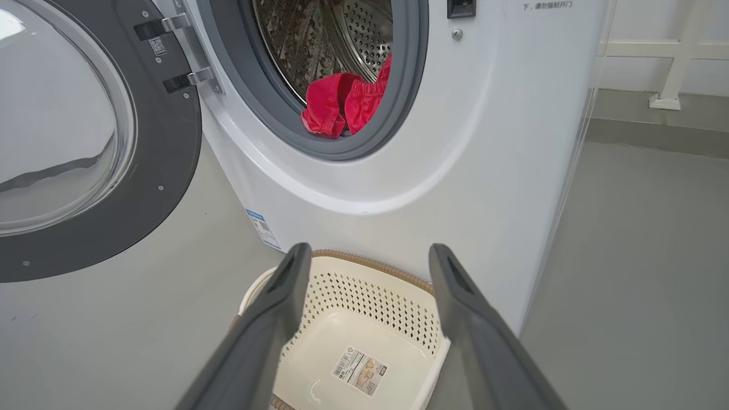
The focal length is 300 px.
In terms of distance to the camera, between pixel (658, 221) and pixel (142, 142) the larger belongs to pixel (658, 221).
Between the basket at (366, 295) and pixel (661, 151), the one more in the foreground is the basket at (366, 295).
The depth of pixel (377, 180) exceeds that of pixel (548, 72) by 18.6 cm.
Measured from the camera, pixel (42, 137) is 34.8 cm away.
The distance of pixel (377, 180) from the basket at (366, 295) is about 22.0 cm.
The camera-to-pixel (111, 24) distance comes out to 34.7 cm.
